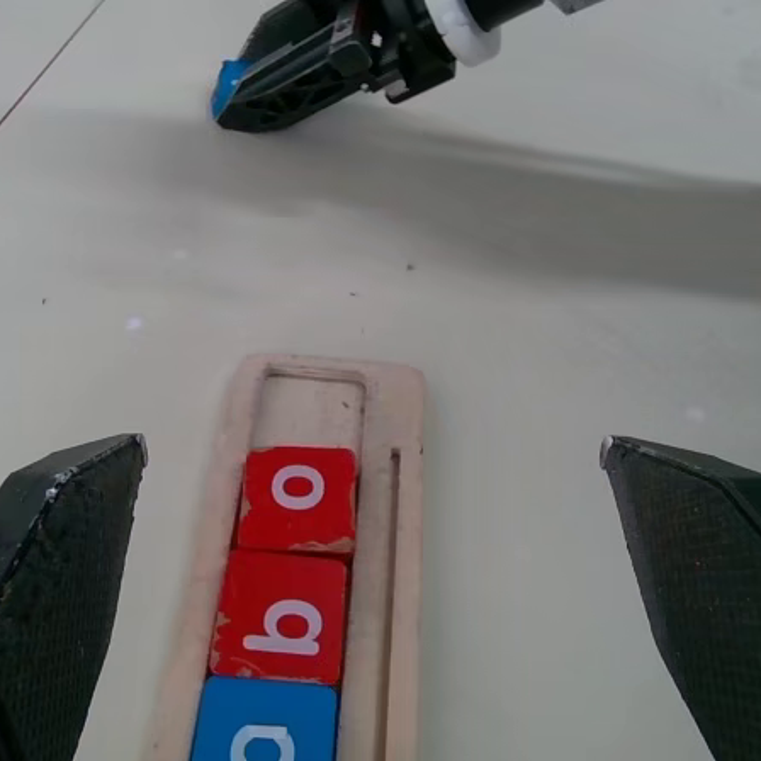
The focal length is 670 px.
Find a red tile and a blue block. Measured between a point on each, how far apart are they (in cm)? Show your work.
Red tile: pixel (282, 602), depth ≈ 16.3 cm
Blue block: pixel (267, 734), depth ≈ 14.6 cm
Offset across the image ≈ 2.5 cm
Depth offset = 16.3 − 14.6 = 1.7 cm
Total distance = √(offset across the image² + depth offset²) = √(2.5² + 1.7²) = 3.0 cm
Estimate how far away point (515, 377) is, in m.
0.216
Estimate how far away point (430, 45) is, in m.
0.248
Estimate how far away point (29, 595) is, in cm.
6.6
